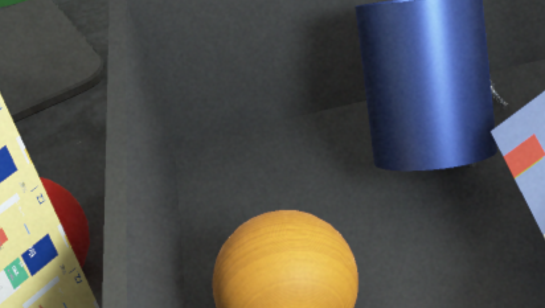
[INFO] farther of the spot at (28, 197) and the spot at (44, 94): The spot at (44, 94)
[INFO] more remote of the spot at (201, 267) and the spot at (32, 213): The spot at (201, 267)
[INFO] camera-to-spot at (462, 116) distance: 529 mm
